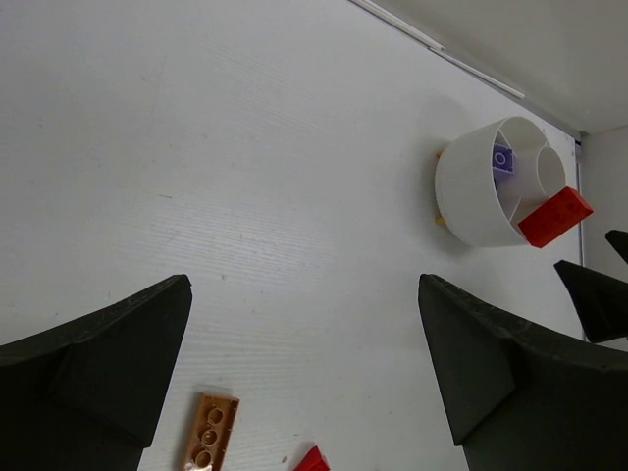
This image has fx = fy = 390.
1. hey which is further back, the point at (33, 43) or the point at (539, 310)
the point at (539, 310)
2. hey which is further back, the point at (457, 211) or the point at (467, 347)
the point at (457, 211)
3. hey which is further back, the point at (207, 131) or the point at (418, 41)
the point at (418, 41)
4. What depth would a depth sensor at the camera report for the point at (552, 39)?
~20.8 inches
